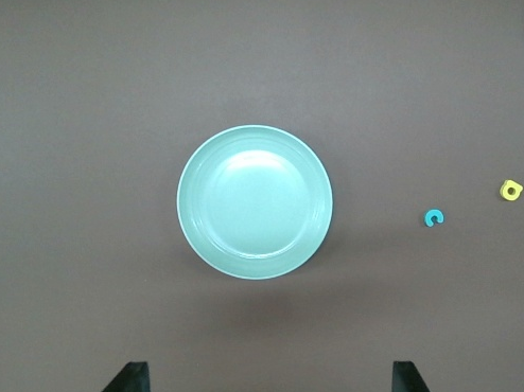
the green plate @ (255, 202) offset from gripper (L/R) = Left: 4.7 cm
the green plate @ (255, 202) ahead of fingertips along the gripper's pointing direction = 38.4 cm
